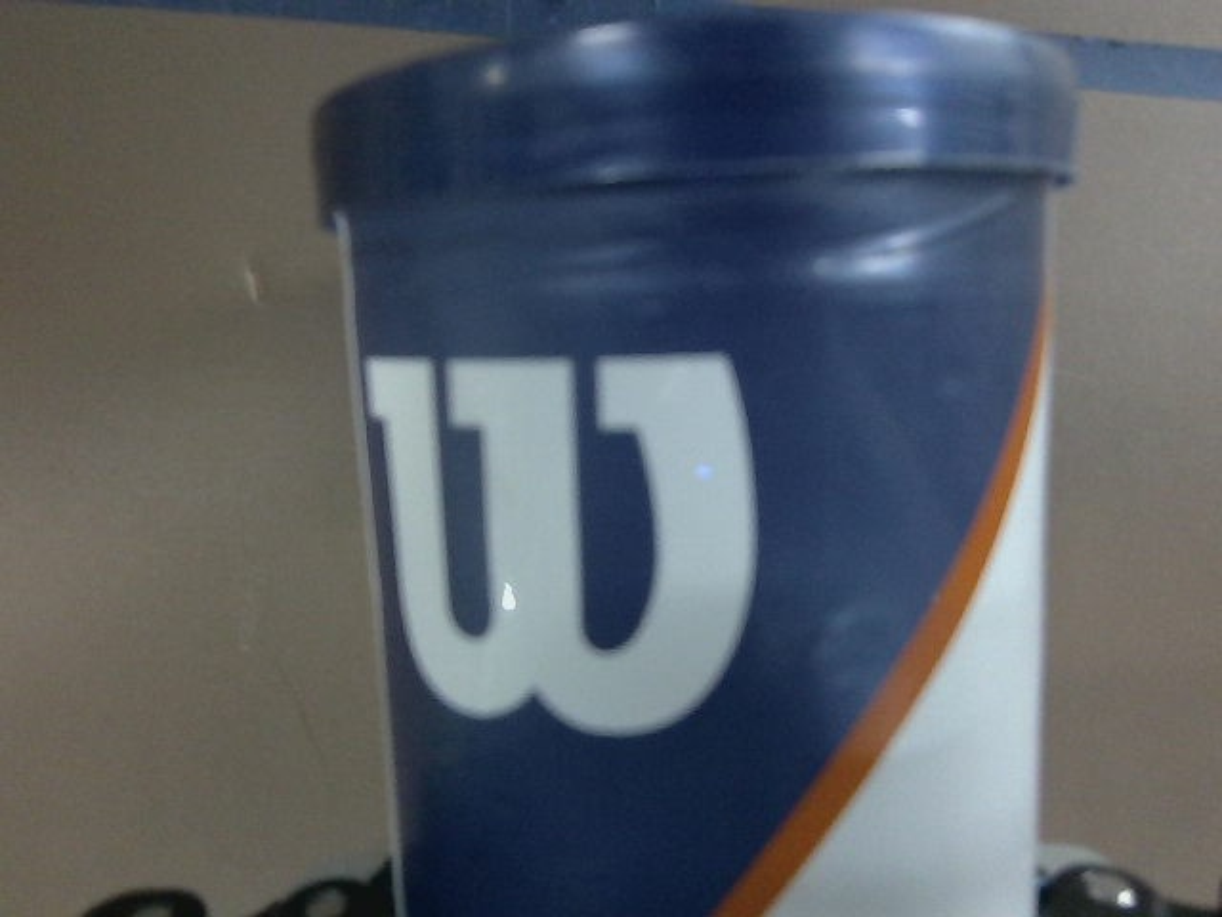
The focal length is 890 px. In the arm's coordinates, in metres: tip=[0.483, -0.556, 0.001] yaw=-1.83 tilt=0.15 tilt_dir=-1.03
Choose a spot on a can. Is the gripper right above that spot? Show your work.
Can: pixel (697, 287)
Where the gripper would land: (680, 781)
Error right in the image ≈ -0.002 m
Error up in the image ≈ 0.082 m
Image right, in the arm's axes = (cos(yaw), sin(yaw)) = (cos(-1.83), sin(-1.83)) = (-0.256, -0.967)
Image up, in the arm's axes = (-sin(yaw), cos(yaw)) = (0.967, -0.256)
Move = error right × image right + error up × image up = -0.002 × (-0.256, -0.967) + 0.082 × (0.967, -0.256) = (0.080, -0.019) m
Target = tip + move = (0.483, -0.556) + (0.080, -0.019) = (0.563, -0.575) m
Length of the move = √(0.080² + (-0.019)²) = 0.082 m
Lined up (within 0.02 m)? 0.082 ≥ 0.02, so no
